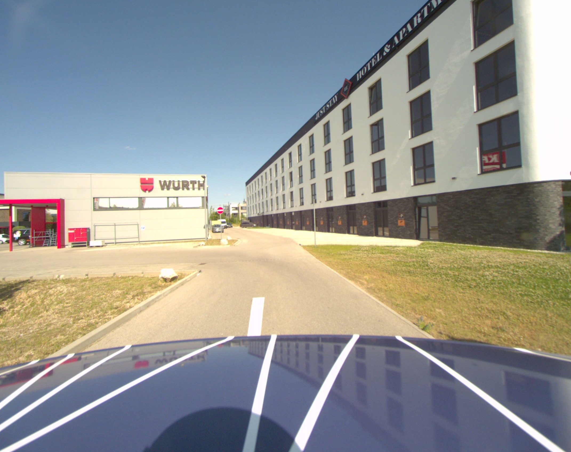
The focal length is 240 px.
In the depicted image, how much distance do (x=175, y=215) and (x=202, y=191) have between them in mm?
3503

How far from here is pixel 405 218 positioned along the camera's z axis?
678 inches

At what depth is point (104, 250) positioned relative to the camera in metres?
18.5

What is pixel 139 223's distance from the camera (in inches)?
887

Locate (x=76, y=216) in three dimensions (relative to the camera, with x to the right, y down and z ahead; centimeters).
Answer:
(-1883, -89, 2092)

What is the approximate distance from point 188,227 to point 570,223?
26176mm

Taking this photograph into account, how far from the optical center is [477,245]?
12.9 metres

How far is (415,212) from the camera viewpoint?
16.5 m

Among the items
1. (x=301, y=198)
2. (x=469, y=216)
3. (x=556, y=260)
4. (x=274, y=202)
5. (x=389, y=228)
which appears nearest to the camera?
(x=556, y=260)

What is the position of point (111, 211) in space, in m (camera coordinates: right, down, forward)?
(-16.23, -1.34, 21.75)

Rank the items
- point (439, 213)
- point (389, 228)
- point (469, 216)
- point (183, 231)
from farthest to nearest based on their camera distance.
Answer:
1. point (183, 231)
2. point (389, 228)
3. point (439, 213)
4. point (469, 216)

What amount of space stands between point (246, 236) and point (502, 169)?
2264cm

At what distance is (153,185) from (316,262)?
19.5 meters

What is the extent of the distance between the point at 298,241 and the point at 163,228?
44.1 ft

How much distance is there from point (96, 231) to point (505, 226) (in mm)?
29108

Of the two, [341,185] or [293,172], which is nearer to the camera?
[341,185]

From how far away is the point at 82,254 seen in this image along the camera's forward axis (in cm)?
1661

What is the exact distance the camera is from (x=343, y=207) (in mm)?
24551

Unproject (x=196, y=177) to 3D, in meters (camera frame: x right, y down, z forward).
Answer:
(-9.14, -4.90, 24.04)

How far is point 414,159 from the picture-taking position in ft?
53.7

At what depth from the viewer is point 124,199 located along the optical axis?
22.2 m

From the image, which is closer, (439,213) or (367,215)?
(439,213)

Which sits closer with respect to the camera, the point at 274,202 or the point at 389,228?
the point at 389,228
